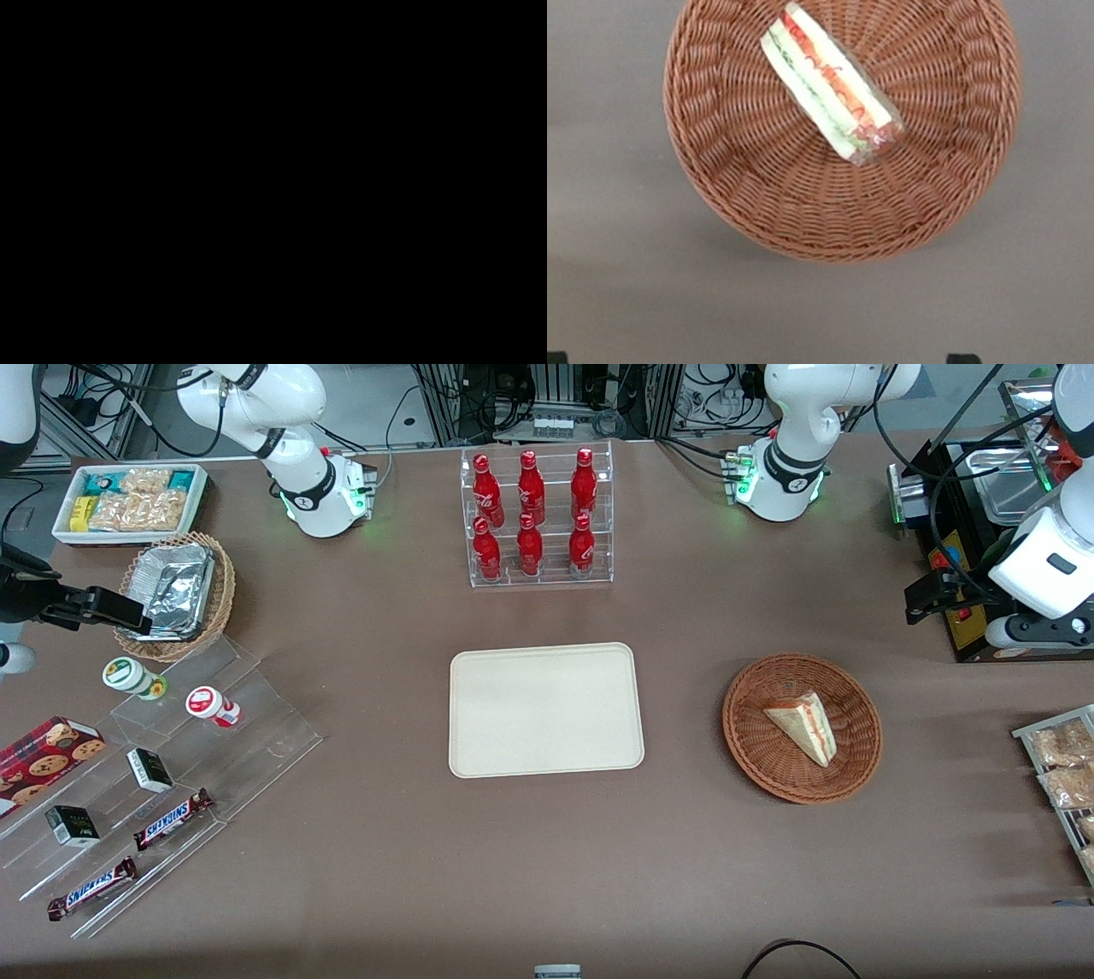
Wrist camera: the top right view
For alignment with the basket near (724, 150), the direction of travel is left.
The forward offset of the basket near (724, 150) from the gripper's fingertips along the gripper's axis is 41.7 cm.
